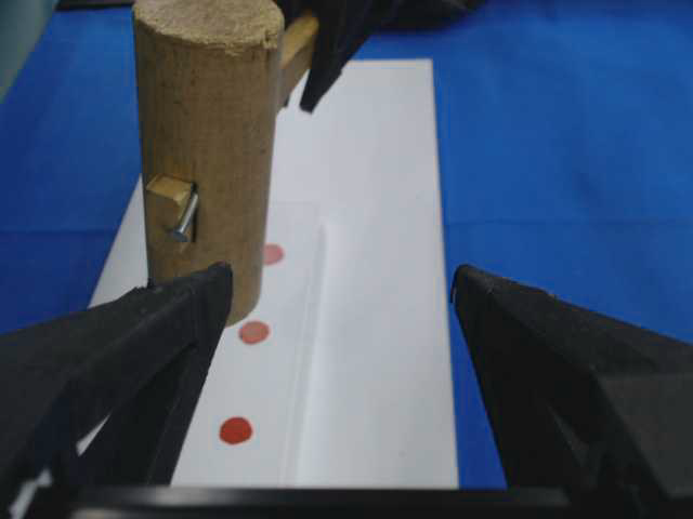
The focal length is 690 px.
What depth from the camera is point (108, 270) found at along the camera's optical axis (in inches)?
17.59

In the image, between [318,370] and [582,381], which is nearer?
[582,381]

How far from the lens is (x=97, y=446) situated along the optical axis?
0.128 m

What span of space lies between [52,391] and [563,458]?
0.087 m

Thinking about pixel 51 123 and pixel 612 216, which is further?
pixel 51 123

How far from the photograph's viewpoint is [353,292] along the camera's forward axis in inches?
16.65

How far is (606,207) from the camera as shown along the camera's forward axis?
46.9 cm

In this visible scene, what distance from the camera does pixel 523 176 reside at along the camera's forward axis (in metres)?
0.495

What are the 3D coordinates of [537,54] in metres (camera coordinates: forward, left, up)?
(0.606, -0.179, 0.178)

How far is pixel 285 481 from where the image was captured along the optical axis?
32.6 centimetres

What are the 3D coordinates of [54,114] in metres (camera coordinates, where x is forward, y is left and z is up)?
(0.578, 0.235, 0.120)

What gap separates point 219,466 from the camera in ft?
1.079

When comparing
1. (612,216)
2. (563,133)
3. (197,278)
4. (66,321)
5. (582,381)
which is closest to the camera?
(582,381)

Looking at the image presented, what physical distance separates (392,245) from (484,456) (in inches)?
6.11

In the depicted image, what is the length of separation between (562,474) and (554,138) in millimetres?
440

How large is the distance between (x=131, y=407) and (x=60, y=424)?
0.045m

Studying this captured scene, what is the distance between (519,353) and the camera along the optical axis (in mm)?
119

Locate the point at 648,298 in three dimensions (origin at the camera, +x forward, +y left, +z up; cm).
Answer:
(41.1, -18.8, -2.5)

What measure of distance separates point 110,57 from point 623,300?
0.490 m

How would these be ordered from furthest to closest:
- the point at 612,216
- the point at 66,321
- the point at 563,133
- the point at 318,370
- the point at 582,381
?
the point at 563,133 > the point at 612,216 > the point at 318,370 > the point at 66,321 > the point at 582,381

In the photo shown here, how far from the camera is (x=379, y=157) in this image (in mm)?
515

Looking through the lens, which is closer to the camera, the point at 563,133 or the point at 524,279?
the point at 524,279

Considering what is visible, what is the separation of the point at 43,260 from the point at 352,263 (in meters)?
0.206
